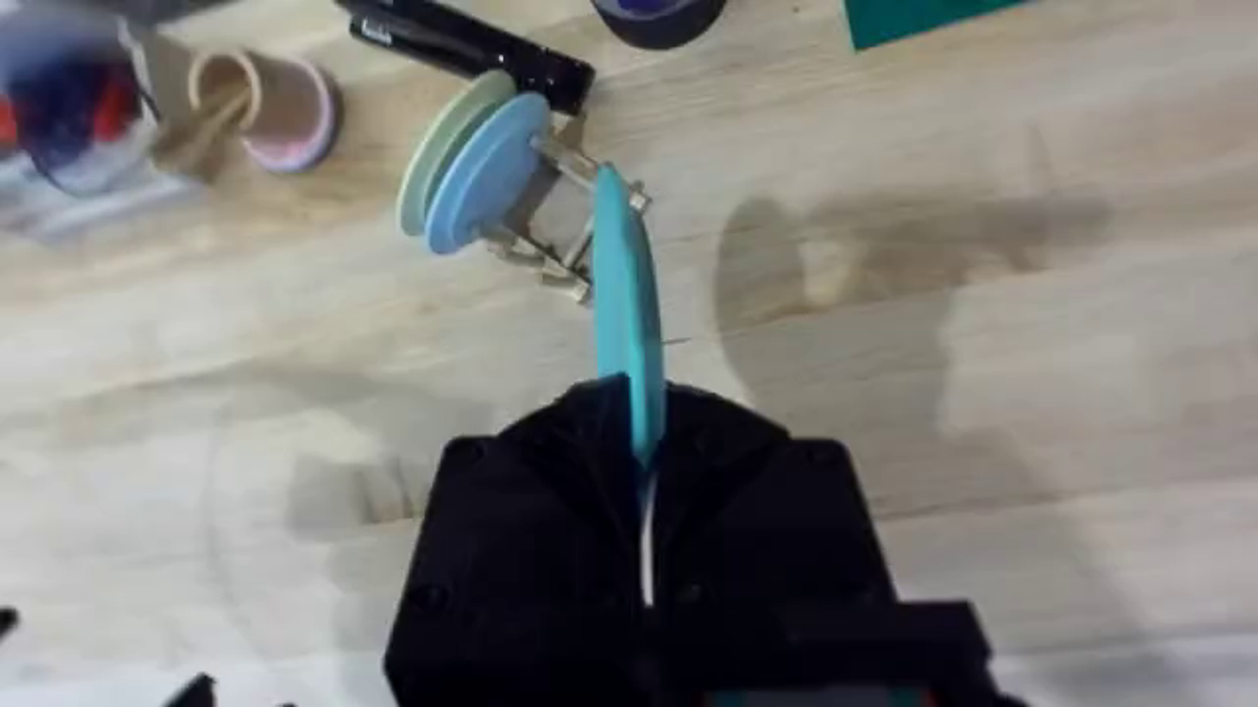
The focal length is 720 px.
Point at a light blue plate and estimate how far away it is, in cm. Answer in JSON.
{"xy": [486, 177], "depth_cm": 40.5}
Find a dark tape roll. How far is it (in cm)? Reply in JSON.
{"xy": [657, 32], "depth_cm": 45.1}
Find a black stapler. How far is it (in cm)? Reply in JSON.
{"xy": [417, 28], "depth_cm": 46.2}
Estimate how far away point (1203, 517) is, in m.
0.408
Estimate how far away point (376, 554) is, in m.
0.532
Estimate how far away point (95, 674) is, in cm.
59.5
